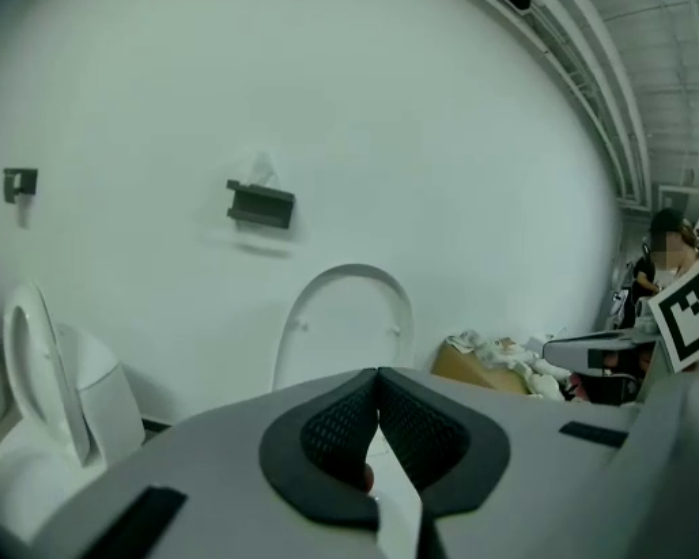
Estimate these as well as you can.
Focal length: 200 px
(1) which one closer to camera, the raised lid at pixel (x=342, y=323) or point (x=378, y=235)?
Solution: the raised lid at pixel (x=342, y=323)
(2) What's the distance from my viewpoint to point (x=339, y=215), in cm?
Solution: about 59.4 cm
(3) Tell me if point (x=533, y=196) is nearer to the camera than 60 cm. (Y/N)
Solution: N
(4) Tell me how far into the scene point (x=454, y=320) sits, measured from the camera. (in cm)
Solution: about 83.1 cm
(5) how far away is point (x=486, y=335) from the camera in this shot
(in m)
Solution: about 0.925 m
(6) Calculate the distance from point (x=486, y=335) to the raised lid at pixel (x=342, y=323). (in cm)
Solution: about 85.7 cm
